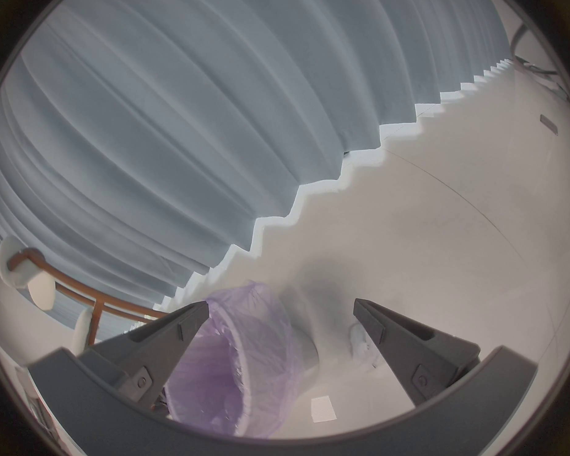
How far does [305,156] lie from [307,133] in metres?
0.080

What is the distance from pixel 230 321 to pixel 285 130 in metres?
0.428

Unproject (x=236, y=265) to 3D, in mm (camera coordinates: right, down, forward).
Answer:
(-185, 143, 581)

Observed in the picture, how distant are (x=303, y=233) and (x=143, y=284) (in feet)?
2.559

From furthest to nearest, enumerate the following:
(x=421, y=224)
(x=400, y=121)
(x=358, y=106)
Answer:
(x=400, y=121)
(x=358, y=106)
(x=421, y=224)

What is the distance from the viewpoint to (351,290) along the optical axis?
1.062ft

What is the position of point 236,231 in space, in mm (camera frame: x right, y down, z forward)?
(-158, 11, 502)

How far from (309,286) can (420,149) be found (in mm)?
526

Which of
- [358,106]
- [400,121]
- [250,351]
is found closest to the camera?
[250,351]

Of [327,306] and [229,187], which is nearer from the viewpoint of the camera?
[327,306]

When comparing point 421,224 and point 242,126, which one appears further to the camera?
point 242,126

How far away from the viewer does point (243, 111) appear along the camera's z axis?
34.9 cm

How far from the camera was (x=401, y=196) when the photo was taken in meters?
0.352

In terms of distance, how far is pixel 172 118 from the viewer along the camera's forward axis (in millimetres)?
272

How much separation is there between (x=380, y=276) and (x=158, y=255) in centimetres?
78.4

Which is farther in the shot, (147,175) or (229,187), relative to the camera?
(229,187)

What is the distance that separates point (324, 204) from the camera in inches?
19.09

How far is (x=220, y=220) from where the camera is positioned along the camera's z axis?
458 millimetres

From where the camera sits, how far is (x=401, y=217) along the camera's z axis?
331 mm

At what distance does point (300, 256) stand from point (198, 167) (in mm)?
399

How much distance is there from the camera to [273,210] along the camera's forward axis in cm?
53.8

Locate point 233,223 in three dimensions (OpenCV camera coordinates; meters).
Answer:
(-0.166, -0.013, 0.499)

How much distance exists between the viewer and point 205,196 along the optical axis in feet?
1.410
